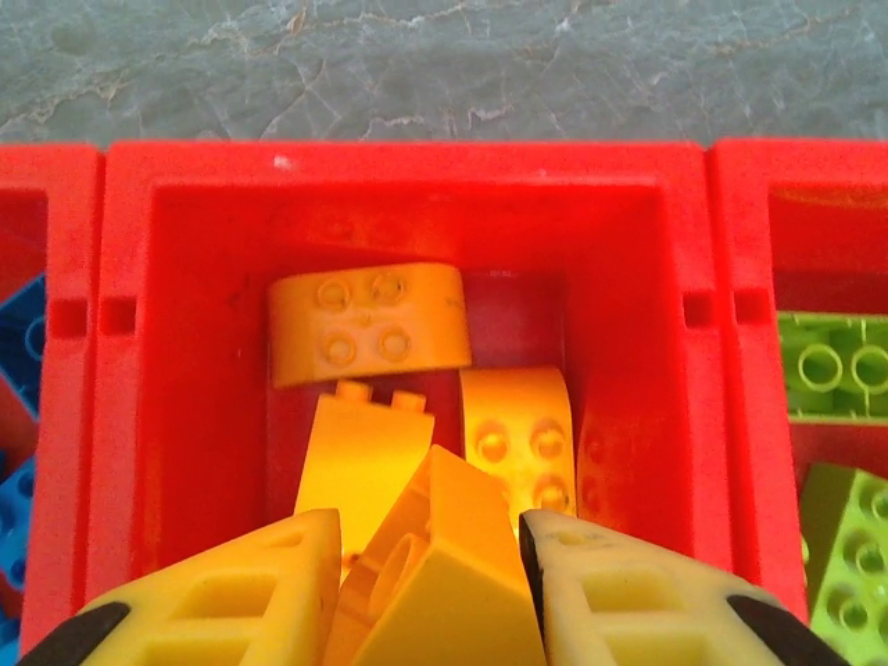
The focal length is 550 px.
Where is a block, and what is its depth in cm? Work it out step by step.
Pixel: (383, 319)
Opposite edges: (269, 333), (465, 311)
Span in pixels = sqrt((465 - 269)**2 + (333 - 311)**2) = 197 px
Actual span ~ 6.1 cm
Depth = focal length * actual span / span in pixels = 550 * 6.1 / 197 = 17.0 cm
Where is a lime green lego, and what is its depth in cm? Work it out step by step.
Pixel: (834, 353)
Opposite edges: (833, 315), (833, 422)
Span in pixels = 422 - 315 = 107 px
Actual span ~ 3.1 cm
Depth = focal length * actual span / span in pixels = 550 * 3.1 / 107 = 15.9 cm
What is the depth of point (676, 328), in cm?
10.6
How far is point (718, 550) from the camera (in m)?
0.101
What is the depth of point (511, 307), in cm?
18.0
